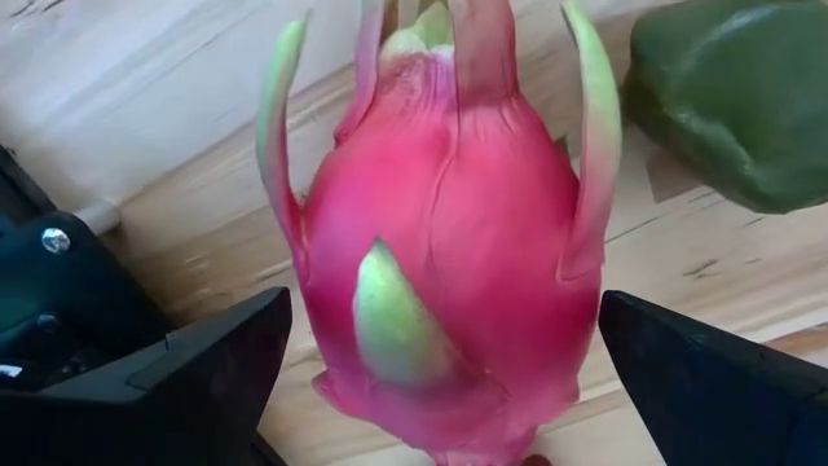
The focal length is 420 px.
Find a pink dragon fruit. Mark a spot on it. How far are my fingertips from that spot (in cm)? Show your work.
Where the fingertips would meet: at (455, 310), depth ~ 11.0 cm
Pink dragon fruit: at (446, 246), depth ~ 9.1 cm
Forward = object depth - fingertip depth = 9.1 - 11.0 = -1.9 cm
Right of the fingertips ~ -0.4 cm
Down from the fingertips ~ -1.7 cm
Total distance = sqrt(forward**2 + right**2 + down**2) = sqrt((-1.9)**2 + (-0.4)**2 + (-1.7)**2) = 2.6 cm
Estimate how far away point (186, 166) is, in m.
0.17
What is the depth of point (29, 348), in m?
0.16
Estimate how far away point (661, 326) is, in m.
0.09
